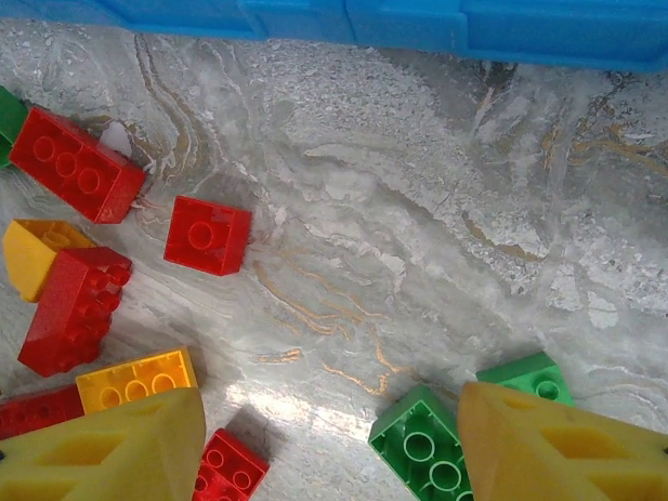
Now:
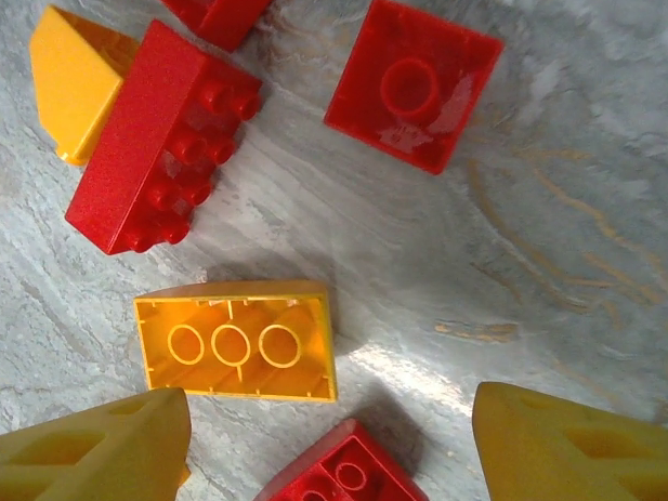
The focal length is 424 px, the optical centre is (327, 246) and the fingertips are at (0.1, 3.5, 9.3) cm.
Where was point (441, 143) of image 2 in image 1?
[222, 260]
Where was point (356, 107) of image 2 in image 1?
[178, 248]
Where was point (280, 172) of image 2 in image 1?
[158, 285]
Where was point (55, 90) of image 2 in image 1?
[18, 263]
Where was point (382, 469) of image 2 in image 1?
[236, 452]
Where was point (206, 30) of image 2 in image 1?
[100, 219]
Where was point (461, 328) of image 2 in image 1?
[272, 357]
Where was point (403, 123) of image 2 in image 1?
[205, 252]
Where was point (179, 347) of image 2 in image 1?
[106, 402]
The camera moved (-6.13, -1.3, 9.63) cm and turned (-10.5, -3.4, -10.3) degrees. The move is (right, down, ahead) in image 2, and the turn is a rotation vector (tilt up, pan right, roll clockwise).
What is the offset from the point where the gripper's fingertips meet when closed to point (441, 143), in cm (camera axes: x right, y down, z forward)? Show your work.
Same point in image 1: (222, 260)
Lens distortion: small
Without the rotation = (222, 260) rotated by (10.5, 3.4, 10.3) degrees = (253, 166)
Shift in x = 253 - 441 = -188 px
Pixels from centre = 253 - 327 = -74 px
Depth = (focal length * move right - pixels from centre * move ahead) / shift = (424 * (-6.13) - (-74) * 9.63) / (-188) = (-2599.12 - (-712.62)) / (-188) = -1886.5 / (-188) = 10.0 cm
Right of the camera = (x - centre x) * depth / focal length = (441 - 327) * 10.0 / 424 = 2.7 cm
Down from the camera = (y - centre y) * depth / focal length = (143 - 246) * 10.0 / 424 = -2.4 cm
From the fingertips = (right, down, depth) - fingertips = (2.7, -2.4, 10.0) - (0.1, 3.5, 9.3) = (2.6, -5.9, 0.7) cm
If I closed now, would that point be between the fingertips? no
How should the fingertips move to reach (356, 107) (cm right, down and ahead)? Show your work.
Same point in image 1: (178, 248)
Lens distortion: small
Without the rotation = (178, 248) rotated by (10.5, 3.4, 10.3) degrees = (212, 146)
Shift in x = 212 - 356 = -144 px
Pixels from centre = 212 - 327 = -115 px
Depth = (focal length * move right - pixels from centre * move ahead) / shift = (424 * (-6.13) - (-115) * 9.63) / (-144) = (-2599.12 - (-1107.45)) / (-144) = -1491.67 / (-144) = 10.4 cm
Right of the camera = (x - centre x) * depth / focal length = (356 - 327) * 10.4 / 424 = 0.7 cm
Down from the camera = (y - centre y) * depth / focal length = (107 - 246) * 10.4 / 424 = -3.4 cm
From the fingertips = (right, down, depth) - fingertips = (0.7, -3.4, 10.4) - (0.1, 3.5, 9.3) = (0.6, -6.9, 1.1) cm
If I closed now, would that point be between the fingertips? no
